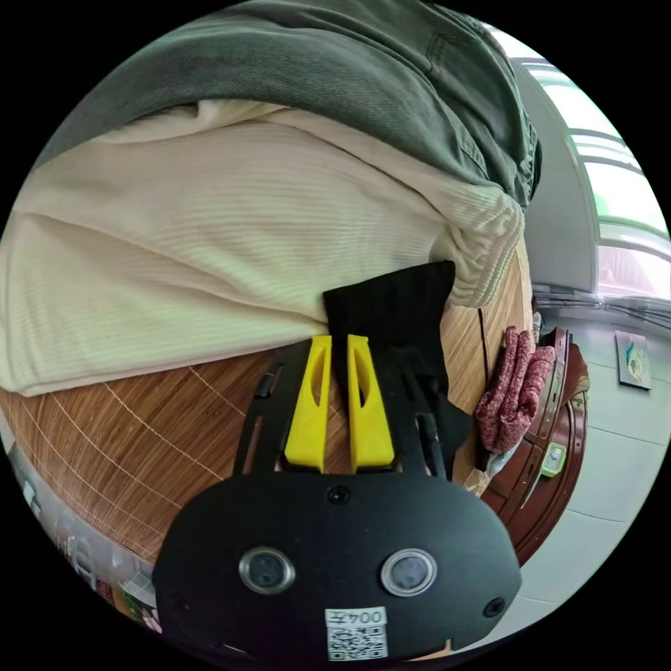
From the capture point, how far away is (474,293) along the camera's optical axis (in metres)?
0.27

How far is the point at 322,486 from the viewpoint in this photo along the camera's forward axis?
48 mm

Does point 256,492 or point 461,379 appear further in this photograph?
point 461,379

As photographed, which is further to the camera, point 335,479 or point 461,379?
point 461,379

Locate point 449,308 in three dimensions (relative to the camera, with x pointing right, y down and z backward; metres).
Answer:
(0.201, -0.060, -0.320)

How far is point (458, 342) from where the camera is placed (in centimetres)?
36.0

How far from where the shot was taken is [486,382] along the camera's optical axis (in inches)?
19.09

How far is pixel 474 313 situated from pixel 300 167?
0.45m

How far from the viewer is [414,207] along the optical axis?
0.503ft

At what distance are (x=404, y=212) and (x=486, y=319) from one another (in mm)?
434

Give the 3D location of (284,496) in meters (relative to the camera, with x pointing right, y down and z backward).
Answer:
(-0.016, 0.044, -0.045)

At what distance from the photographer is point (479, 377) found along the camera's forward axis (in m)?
0.45

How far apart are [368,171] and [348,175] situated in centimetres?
1.5

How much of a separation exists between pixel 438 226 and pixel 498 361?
1.819ft

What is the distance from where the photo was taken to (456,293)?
10.65 inches

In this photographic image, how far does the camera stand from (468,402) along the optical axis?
0.44 meters

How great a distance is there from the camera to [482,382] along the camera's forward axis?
0.47 meters

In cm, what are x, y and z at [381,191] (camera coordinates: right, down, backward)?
(3.5, -12.1, -12.8)

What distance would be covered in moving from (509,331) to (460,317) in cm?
35.2
